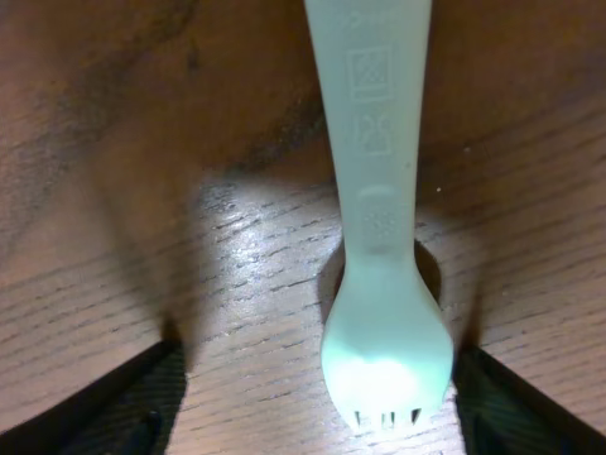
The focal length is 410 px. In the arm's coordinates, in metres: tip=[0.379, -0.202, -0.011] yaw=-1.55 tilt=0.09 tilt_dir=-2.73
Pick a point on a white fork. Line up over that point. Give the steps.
White fork: at (386, 349)
Where the gripper would land: (315, 369)
Error right in the image: about 0.013 m
Error up in the image: about 0.018 m
Image right, in the arm's axes = (cos(yaw), sin(yaw)) = (cos(-1.55), sin(-1.55)) = (0.021, -1.000)
Image up, in the arm's axes = (-sin(yaw), cos(yaw)) = (1.000, 0.021)
Move = error right * image right + error up * image up = 0.013 * (0.021, -1.000) + 0.018 * (1.000, 0.021) = (0.018, -0.013) m
Target = tip + move = (0.379, -0.202) + (0.018, -0.013) = (0.397, -0.215) m
Length of the move = sqrt(0.018^2 + (-0.013)^2) = 0.022 m
Lined up before the move (within 0.02 m)? 0.022 >= 0.02, so no
